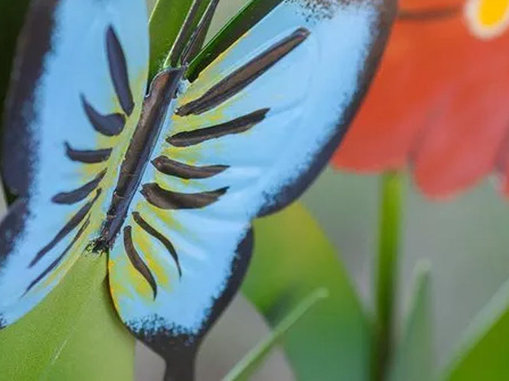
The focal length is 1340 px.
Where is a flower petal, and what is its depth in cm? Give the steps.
Position in the image: (404, 93)
Edge pixels: (356, 169), (452, 17)
Apparent span = √((452 - 356)² + (169 - 17)²) = 180 px
True span ≈ 3.9 cm
Distance from the camera = focal length × true span / apparent span = 1340 × 3.9 / 180 = 29.0 cm
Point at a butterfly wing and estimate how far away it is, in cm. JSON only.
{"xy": [247, 150], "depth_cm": 23.4}
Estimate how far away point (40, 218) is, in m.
0.200
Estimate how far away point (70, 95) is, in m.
0.194
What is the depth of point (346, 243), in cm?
34.7
